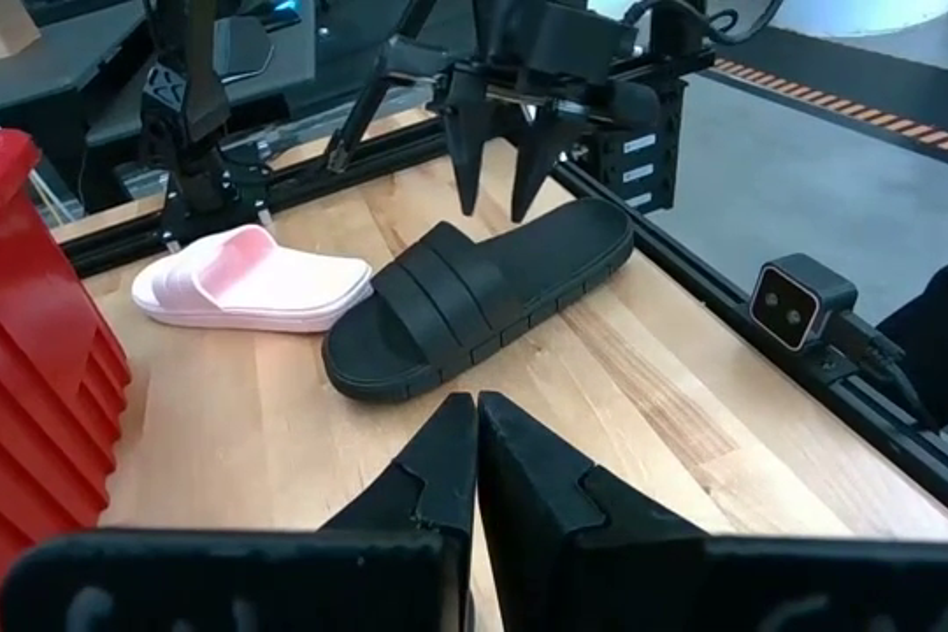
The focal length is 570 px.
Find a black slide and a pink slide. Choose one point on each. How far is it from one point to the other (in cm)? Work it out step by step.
Black slide: at (467, 292), depth ≈ 38.8 cm
Pink slide: at (236, 281), depth ≈ 51.6 cm
Difference across the image ≈ 20.0 cm
Depth difference = 51.6 − 38.8 = 12.8 cm
Total distance = √(difference across the image² + depth difference²) = √(20.0² + 12.8²) = 23.7 cm
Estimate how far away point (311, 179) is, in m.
0.676
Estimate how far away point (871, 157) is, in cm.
195.7
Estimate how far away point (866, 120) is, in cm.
211.6
